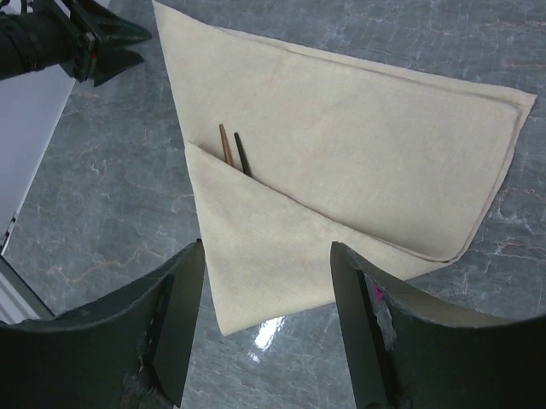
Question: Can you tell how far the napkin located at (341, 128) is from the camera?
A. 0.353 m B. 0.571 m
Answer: A

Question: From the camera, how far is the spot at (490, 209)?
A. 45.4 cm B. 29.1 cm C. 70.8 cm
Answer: B

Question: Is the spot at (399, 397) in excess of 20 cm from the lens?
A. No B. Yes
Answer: A

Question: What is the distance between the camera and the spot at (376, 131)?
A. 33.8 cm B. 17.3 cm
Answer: A

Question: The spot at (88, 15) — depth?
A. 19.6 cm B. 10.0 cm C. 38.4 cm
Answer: C

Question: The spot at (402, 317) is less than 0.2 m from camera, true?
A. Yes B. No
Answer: A

